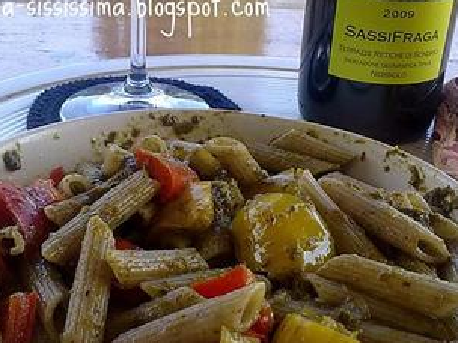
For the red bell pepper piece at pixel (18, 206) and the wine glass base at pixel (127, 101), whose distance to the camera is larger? The wine glass base
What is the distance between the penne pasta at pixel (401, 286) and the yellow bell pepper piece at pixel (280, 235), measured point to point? Around 0.046 meters
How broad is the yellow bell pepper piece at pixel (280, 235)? Around 0.037 meters
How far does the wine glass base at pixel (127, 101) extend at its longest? Around 0.068 meters
